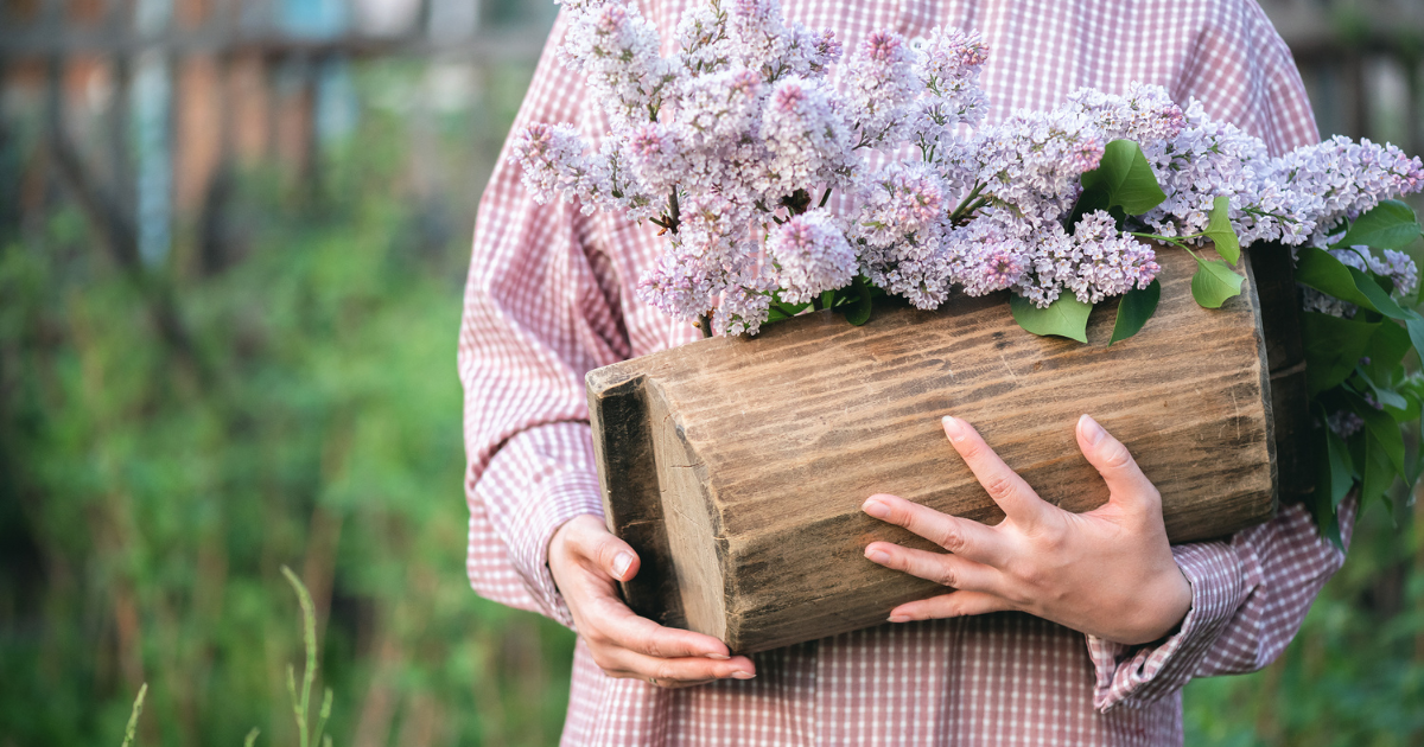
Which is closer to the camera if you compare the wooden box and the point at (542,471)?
Pretty sure it's the wooden box.
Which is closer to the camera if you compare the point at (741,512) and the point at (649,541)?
Pretty sure it's the point at (741,512).
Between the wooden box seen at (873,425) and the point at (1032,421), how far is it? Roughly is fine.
About 8 cm apart.
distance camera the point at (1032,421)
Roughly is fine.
Its depth is about 62 cm.
